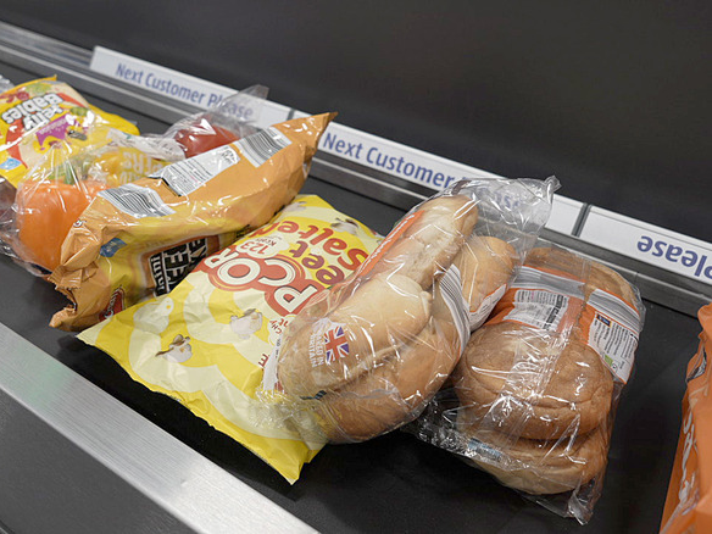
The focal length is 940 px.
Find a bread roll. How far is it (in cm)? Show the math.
Position in the image: (374, 302)
Edge pixels: (287, 393), (472, 200)
Apparent size = sqrt((472 - 287)^2 + (393 - 200)^2) = 267 px
Actual size: about 19.8 cm
Depth = focal length * actual size / apparent size = 940 * 19.8 / 267 = 69.7 cm
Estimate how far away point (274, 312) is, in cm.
79.2
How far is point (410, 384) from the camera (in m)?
0.680
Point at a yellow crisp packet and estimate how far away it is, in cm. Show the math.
Position in the image: (239, 324)
Edge pixels: (176, 398), (334, 210)
Apparent size = sqrt((334 - 176)^2 + (398 - 210)^2) = 246 px
Actual size: about 20.9 cm
Depth = focal length * actual size / apparent size = 940 * 20.9 / 246 = 79.9 cm
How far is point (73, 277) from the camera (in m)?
0.785
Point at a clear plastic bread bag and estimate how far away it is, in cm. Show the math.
Position in the image: (405, 310)
Edge pixels: (295, 422), (549, 178)
Apparent size = sqrt((549 - 295)^2 + (422 - 178)^2) = 352 px
Actual size: about 26.4 cm
Depth = focal length * actual size / apparent size = 940 * 26.4 / 352 = 70.5 cm
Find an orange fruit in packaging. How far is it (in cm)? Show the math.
Position in the image: (49, 217)
Edge pixels: (23, 259), (84, 181)
Apparent size = sqrt((84 - 23)^2 + (259 - 181)^2) = 99 px
Actual size: about 9.1 cm
Depth = focal length * actual size / apparent size = 940 * 9.1 / 99 = 86.4 cm
